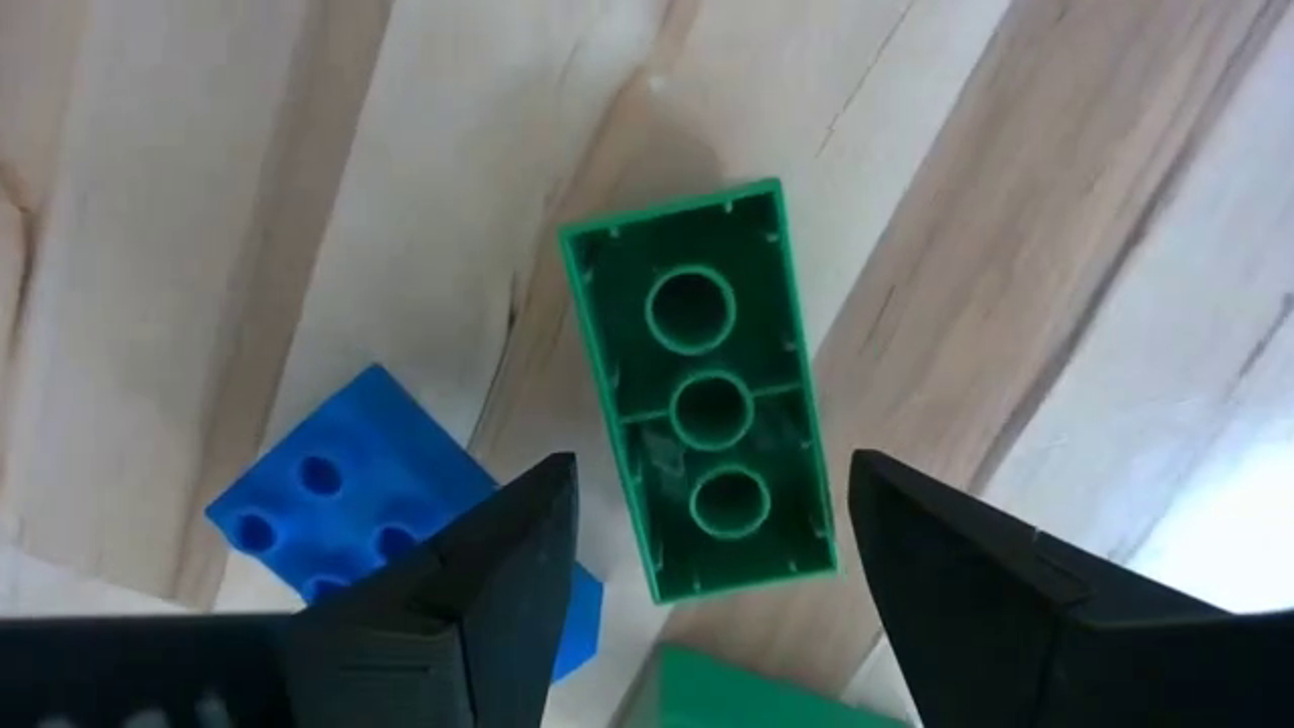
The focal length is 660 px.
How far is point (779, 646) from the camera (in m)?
0.140
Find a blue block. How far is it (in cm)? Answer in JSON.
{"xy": [366, 482], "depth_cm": 10.5}
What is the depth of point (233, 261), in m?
0.114
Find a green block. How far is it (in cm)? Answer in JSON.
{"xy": [698, 694], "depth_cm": 13.2}
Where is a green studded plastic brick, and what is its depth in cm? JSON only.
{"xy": [680, 274], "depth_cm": 9.5}
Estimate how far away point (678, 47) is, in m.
0.104
